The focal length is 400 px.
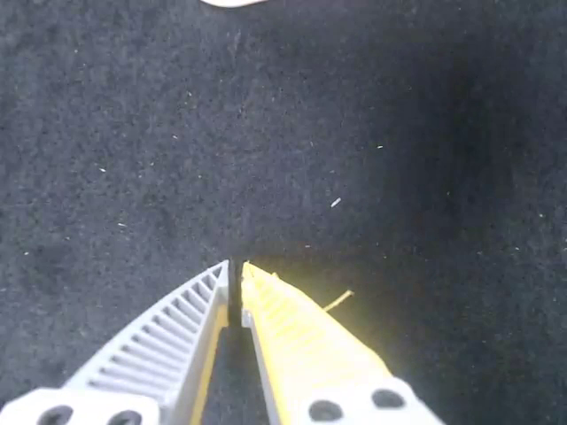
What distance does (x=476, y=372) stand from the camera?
0.14m

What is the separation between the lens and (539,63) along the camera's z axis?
0.15m

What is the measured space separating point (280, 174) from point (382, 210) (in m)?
0.04

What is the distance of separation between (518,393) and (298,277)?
8.6cm

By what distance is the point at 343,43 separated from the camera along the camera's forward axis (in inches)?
5.69

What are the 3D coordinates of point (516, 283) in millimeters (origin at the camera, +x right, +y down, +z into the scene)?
(84, 27, 141)

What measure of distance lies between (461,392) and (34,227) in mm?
156

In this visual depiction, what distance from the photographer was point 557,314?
140 mm

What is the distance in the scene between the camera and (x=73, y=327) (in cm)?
13.6

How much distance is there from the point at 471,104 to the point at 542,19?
4.4cm

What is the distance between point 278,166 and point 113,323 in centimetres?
7.8

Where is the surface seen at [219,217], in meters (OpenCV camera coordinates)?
(-0.019, 0.004, 0.140)

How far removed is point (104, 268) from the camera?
0.452 ft

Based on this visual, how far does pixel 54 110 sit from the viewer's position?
14.1 centimetres

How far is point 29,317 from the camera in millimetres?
136

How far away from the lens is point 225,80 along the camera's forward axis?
0.14 metres

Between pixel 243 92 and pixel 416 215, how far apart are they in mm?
75

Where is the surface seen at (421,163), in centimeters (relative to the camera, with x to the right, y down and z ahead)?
(5.2, -1.5, 14.2)
